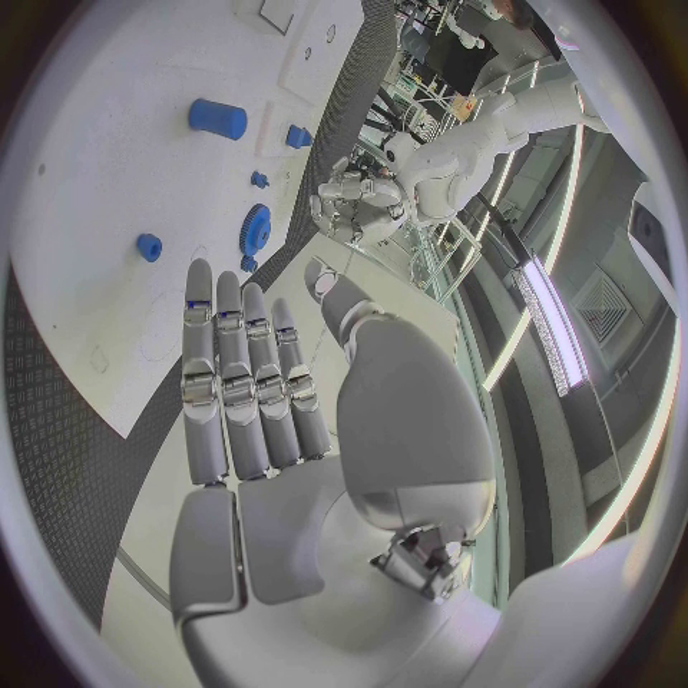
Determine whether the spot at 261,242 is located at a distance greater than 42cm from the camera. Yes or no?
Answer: No.
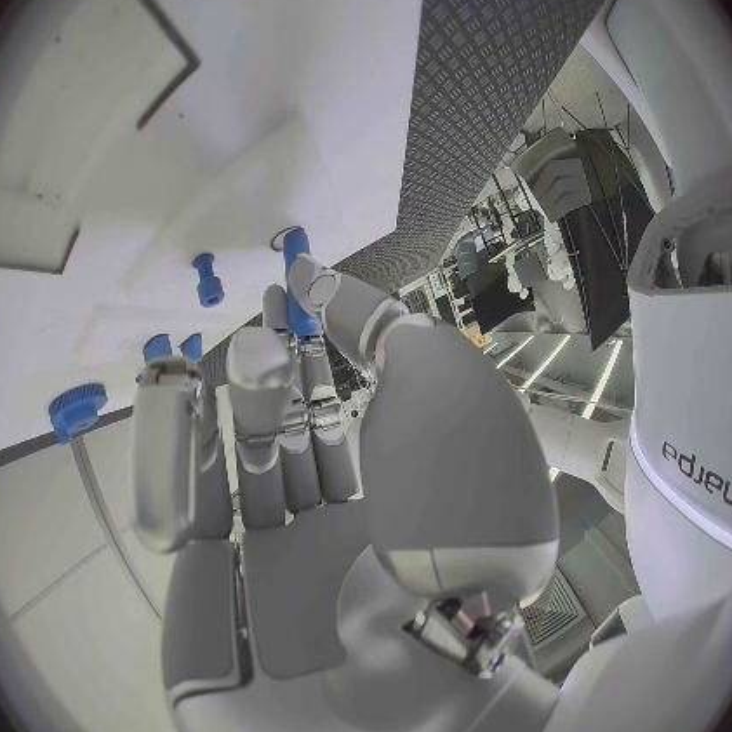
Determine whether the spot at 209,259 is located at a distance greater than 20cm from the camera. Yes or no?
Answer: No.
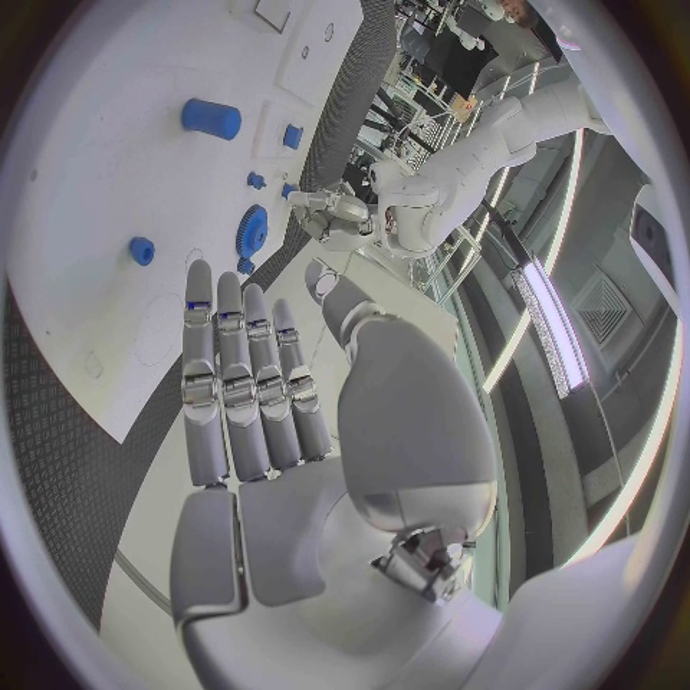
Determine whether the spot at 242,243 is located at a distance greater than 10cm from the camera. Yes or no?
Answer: Yes.
